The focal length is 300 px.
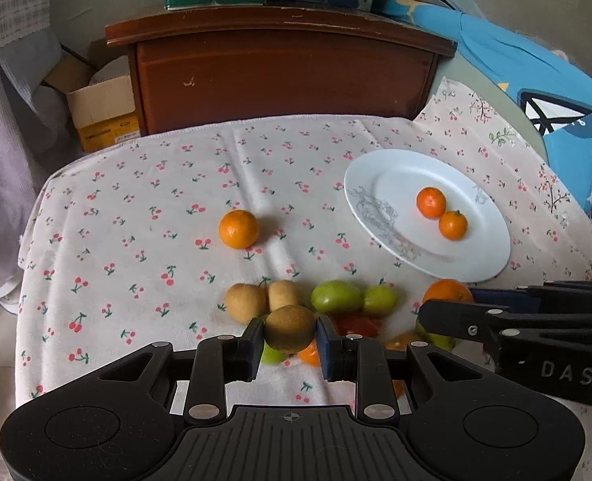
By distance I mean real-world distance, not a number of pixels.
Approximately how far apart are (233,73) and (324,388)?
14.03 inches

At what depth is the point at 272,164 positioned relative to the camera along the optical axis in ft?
1.085

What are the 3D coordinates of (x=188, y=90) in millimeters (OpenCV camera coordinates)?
(-135, -191, 326)

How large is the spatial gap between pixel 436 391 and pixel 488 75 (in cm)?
45.2

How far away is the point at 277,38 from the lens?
1.010 ft

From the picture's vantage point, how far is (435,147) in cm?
42.0

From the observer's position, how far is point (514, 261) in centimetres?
27.4

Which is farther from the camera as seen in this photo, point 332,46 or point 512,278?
point 332,46

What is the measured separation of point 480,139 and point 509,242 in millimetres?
177

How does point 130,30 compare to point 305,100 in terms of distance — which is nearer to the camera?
point 130,30

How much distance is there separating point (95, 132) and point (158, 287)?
401mm

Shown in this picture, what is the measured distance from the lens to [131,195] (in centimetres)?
27.9

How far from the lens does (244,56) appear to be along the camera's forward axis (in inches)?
12.45

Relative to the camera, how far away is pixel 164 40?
26.4cm

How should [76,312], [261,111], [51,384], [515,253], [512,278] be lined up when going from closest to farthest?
[51,384]
[76,312]
[512,278]
[515,253]
[261,111]

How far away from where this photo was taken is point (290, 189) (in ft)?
1.005

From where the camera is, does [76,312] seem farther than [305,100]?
No

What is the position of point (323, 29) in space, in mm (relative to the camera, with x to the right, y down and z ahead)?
(35, -261, 301)

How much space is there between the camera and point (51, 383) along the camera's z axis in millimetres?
144

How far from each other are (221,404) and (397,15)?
660mm

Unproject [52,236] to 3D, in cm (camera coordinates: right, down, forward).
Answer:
(-24.7, -0.7, 23.0)

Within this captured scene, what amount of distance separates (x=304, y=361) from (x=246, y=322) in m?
0.047

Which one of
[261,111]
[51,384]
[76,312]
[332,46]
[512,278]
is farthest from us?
[261,111]
